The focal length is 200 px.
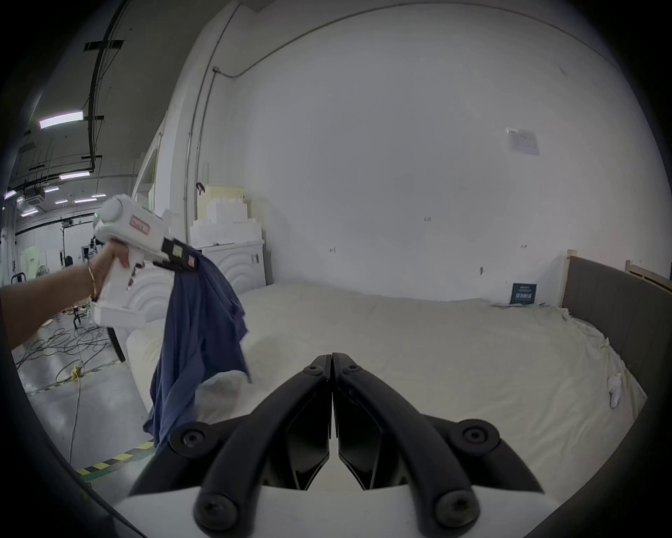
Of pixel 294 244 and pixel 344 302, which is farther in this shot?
pixel 294 244

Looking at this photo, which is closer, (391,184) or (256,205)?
(391,184)

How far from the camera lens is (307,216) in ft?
4.726

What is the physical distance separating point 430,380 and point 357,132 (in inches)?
55.20

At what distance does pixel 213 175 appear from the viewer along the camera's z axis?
179.5 centimetres

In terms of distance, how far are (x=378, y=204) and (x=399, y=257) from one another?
13.70 inches

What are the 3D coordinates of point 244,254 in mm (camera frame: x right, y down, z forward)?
(-683, -116, 1387)

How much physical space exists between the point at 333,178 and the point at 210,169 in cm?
153.5

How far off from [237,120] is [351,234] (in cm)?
195.6

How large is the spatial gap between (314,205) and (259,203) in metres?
0.618

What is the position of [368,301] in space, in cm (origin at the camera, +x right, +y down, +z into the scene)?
(17.7, 17.3, 106.5)

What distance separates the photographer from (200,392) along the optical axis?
383 millimetres

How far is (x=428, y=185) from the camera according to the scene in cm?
101.1

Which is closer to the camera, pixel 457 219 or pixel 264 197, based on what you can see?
pixel 457 219

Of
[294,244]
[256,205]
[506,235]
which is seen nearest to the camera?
[506,235]

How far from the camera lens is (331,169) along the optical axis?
1.275m

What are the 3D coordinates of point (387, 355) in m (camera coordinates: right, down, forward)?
(0.162, 0.269, 0.576)

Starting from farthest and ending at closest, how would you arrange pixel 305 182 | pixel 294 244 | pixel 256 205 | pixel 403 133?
pixel 256 205 → pixel 294 244 → pixel 305 182 → pixel 403 133

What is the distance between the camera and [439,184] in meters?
0.978

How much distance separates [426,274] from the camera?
1.109m

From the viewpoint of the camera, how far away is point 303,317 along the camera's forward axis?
2.872 ft

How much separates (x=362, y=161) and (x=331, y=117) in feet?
1.540

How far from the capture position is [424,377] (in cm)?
45.2
